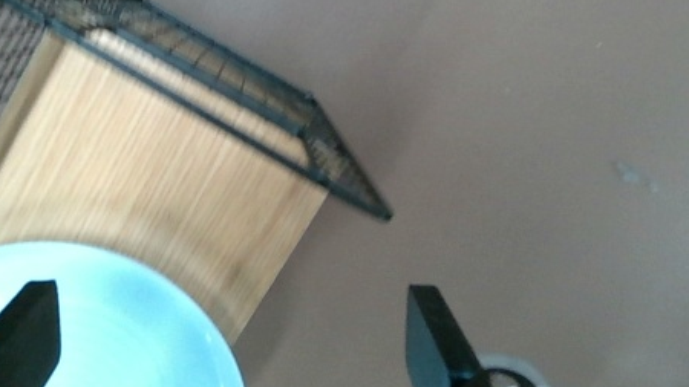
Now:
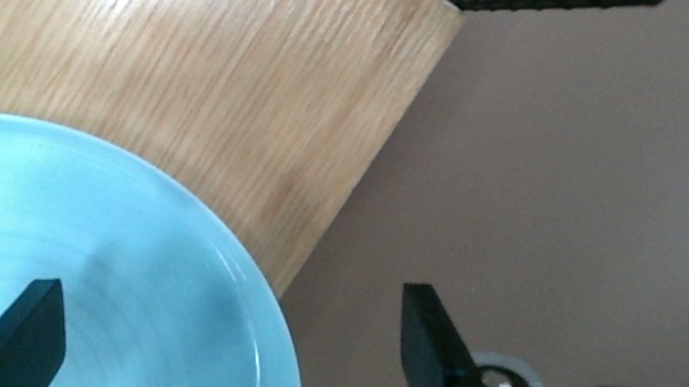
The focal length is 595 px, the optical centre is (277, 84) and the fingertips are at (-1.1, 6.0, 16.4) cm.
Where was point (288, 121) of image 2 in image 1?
[235, 230]
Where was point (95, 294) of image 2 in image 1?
[117, 344]
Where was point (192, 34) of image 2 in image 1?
[171, 181]
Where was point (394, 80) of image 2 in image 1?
[301, 204]
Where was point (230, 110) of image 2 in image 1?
[198, 226]
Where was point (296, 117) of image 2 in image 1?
[240, 227]
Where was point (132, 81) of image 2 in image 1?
[135, 210]
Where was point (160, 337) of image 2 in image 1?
[157, 366]
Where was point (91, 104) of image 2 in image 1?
[109, 225]
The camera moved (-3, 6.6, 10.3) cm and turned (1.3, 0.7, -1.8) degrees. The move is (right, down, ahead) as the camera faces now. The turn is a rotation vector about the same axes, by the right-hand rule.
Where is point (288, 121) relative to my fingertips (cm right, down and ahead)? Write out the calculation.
Match in image 1: (235, 230)
Lens distortion: small
With the camera's turn undone = (235, 230) rotated by (-1.3, -0.7, 1.8) degrees = (223, 243)
Parallax in y = 243 − 121 = 122 px
Pixels from centre = 243 − 84 = 159 px
Depth = (focal length × move down − pixels from centre × move ahead) ÷ parallax = (595 × 6.6 − 159 × 10.3) ÷ 122 = (3927 − 1637.7) ÷ 122 = 2289.3 ÷ 122 = 18.8 cm
Right of the camera = (x − centre x) × depth ÷ focal length = (288 − 277) × 18.8 ÷ 595 = 0.3 cm
Down from the camera = (y − centre y) × depth ÷ focal length = (121 − 84) × 18.8 ÷ 595 = 1.2 cm
From the fingertips = (right, down, depth) − fingertips = (0.3, 1.2, 18.8) − (-1.1, 6.0, 16.4) = (1.4, -4.8, 2.4) cm
Is that point where the fingertips would close? no
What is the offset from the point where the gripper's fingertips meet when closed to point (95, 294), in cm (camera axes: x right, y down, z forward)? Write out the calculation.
Match in image 1: (117, 344)
Lens distortion: small
With the camera's turn undone = (117, 344) rotated by (-1.3, -0.7, 1.8) degrees = (99, 356)
Parallax in y = 356 − 294 = 62 px
Pixels from centre = 356 − 84 = 272 px
Depth = (focal length × move down − pixels from centre × move ahead) ÷ parallax = (595 × 6.6 − 272 × 10.3) ÷ 62 = (3927 − 2801.6) ÷ 62 = 1125.4 ÷ 62 = 18.2 cm
Right of the camera = (x − centre x) × depth ÷ focal length = (95 − 277) × 18.2 ÷ 595 = -5.6 cm
Down from the camera = (y − centre y) × depth ÷ focal length = (294 − 84) × 18.2 ÷ 595 = 6.4 cm
From the fingertips = (right, down, depth) − fingertips = (-5.6, 6.4, 18.2) − (-1.1, 6.0, 16.4) = (-4.5, 0.4, 1.8) cm
Is that point where the fingertips would close? no
